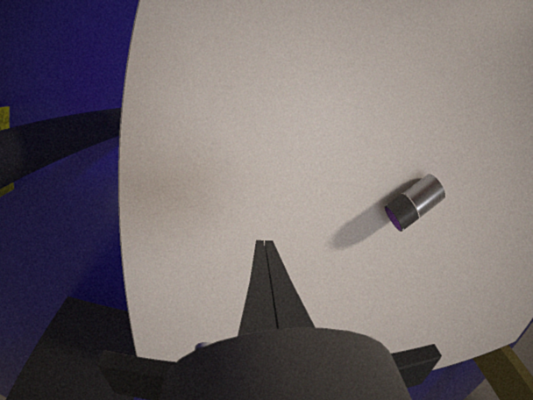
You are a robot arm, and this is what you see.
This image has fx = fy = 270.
### whats the distance to the spot at <149, 104> from the gripper fingers
Round it.
The Euclidean distance from the gripper fingertips to the spot at <149, 104> is 13cm.

### whats the distance to the battery from the gripper fingers
Round it.
The Euclidean distance from the gripper fingertips to the battery is 14cm.

### whats the distance to the spot at <163, 126> from the gripper fingers
Round it.
The Euclidean distance from the gripper fingertips to the spot at <163, 126> is 11cm.

### whats the distance to the spot at <187, 203> from the gripper fingers
Round it.
The Euclidean distance from the gripper fingertips to the spot at <187, 203> is 9cm.

